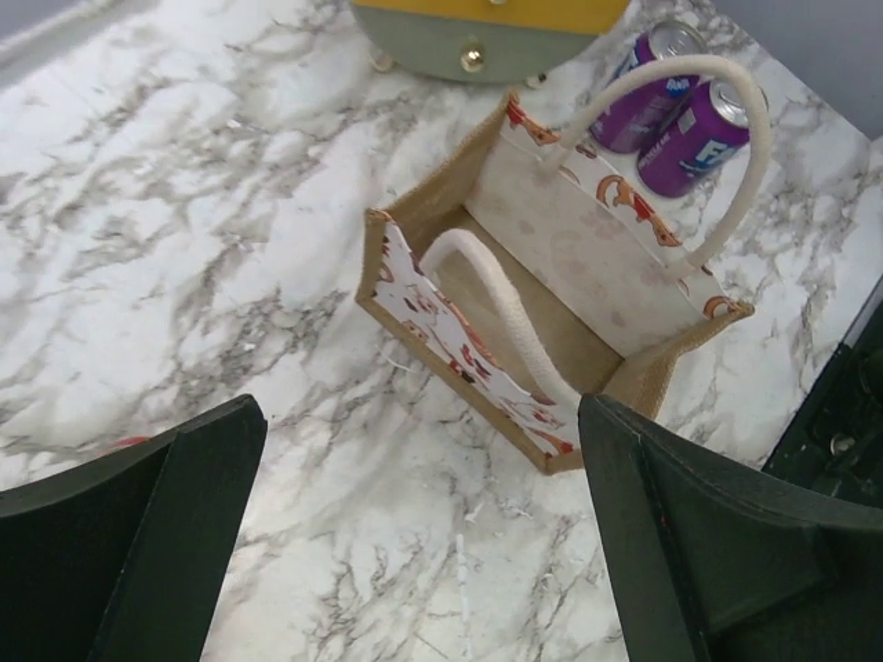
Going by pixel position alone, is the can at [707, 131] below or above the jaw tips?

above

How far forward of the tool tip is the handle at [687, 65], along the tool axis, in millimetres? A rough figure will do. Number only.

189

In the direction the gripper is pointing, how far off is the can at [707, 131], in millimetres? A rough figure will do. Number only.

333

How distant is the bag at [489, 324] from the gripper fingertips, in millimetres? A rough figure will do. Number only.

325

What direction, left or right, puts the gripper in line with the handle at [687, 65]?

right

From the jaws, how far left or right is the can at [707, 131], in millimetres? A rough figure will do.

right: 226

